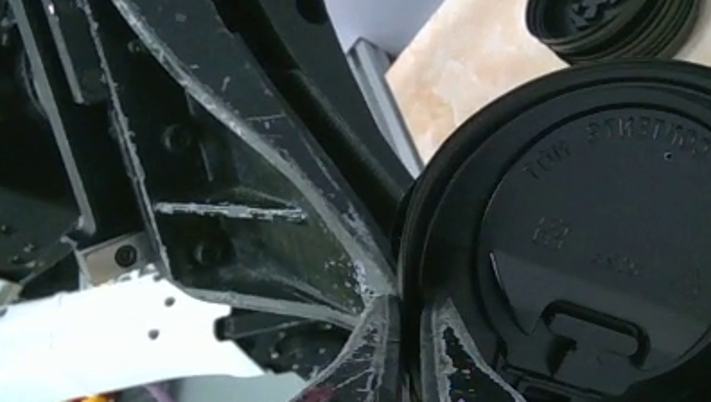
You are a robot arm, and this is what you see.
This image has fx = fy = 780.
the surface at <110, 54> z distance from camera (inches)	7.2
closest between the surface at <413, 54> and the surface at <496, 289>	surface at <496, 289>
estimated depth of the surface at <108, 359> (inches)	17.6
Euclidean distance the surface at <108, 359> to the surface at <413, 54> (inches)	13.5
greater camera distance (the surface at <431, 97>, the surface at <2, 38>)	surface at <431, 97>
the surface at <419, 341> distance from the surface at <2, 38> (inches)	7.5
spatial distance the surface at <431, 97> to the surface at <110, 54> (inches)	17.4
